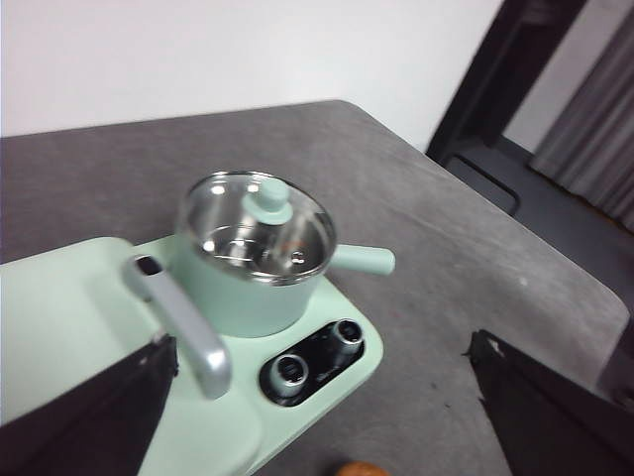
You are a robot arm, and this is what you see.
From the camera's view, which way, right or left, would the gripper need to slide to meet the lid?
left
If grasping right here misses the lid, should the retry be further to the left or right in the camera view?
left
